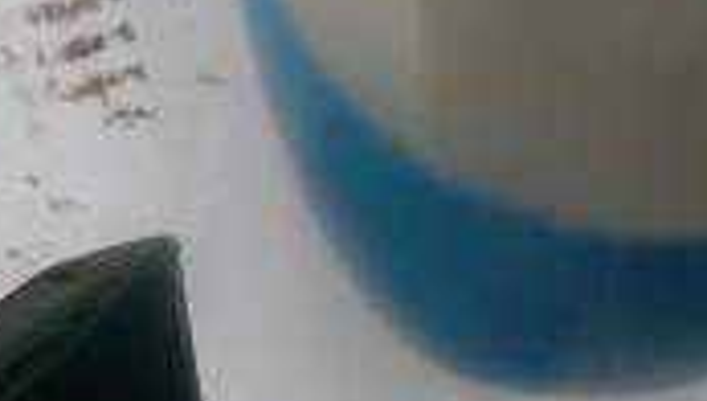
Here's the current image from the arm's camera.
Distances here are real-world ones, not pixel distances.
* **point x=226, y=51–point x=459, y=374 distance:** 12.0 cm
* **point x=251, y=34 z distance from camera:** 25.7 cm
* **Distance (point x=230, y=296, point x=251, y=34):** 8.2 cm
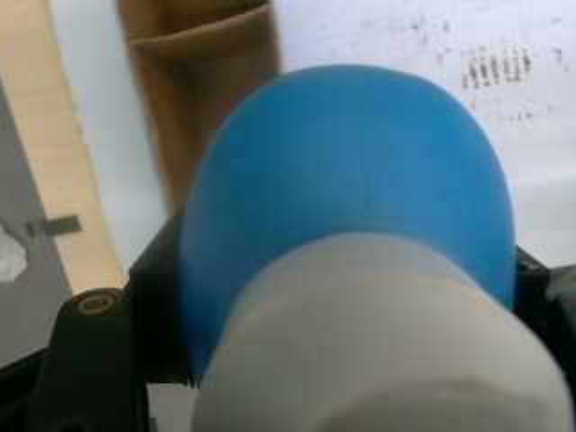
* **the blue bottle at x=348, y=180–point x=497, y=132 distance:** 42.1 cm
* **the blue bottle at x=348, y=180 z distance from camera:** 7.7 cm
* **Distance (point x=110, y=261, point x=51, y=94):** 20.8 cm
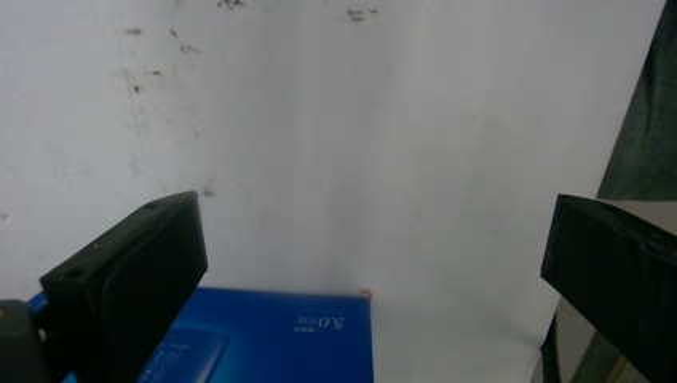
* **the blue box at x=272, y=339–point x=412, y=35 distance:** 20.1 cm
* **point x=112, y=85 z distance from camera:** 20.6 cm
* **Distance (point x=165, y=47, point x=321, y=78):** 9.1 cm
